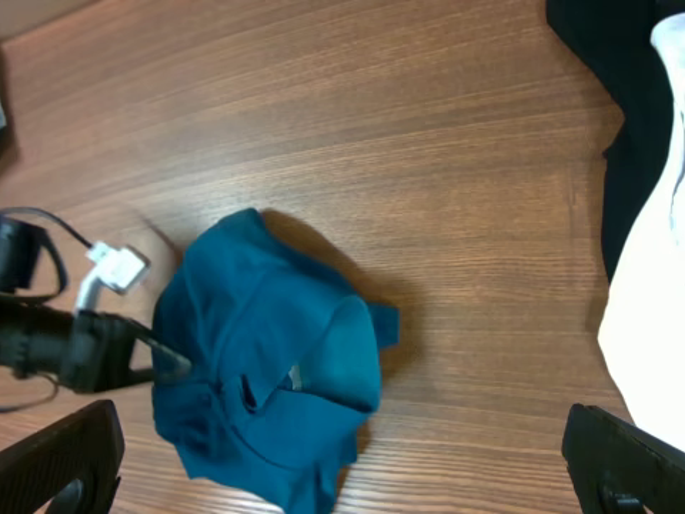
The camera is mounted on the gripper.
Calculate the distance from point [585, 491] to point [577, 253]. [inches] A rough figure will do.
Around 12 inches, point to point.

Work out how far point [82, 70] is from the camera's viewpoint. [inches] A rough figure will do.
Point [82, 70] sits about 22 inches away.

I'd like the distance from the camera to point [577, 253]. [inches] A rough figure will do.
Somewhere near 14 inches.

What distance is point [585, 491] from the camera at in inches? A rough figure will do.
About 3 inches.

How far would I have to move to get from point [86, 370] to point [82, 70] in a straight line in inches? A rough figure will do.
My estimate is 15 inches.

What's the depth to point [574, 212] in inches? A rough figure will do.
About 14 inches.

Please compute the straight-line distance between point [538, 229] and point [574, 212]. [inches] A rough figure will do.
I get 1 inch.

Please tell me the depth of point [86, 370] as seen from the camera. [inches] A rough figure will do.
14 inches, roughly.

